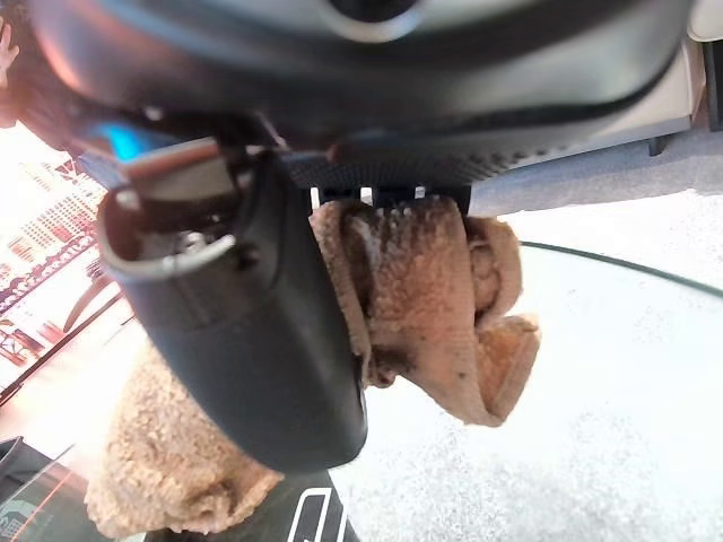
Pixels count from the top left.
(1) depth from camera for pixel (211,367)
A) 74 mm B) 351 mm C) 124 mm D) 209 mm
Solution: A
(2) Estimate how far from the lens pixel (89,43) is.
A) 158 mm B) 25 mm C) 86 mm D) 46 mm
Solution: D
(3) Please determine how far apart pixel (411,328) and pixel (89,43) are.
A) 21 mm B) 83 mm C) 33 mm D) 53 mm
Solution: B
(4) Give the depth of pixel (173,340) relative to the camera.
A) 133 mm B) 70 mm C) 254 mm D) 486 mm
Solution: B
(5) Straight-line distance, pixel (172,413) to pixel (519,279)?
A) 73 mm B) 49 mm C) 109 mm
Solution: C
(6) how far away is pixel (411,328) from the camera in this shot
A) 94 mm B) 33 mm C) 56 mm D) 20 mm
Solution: A
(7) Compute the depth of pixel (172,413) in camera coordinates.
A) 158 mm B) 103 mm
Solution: B
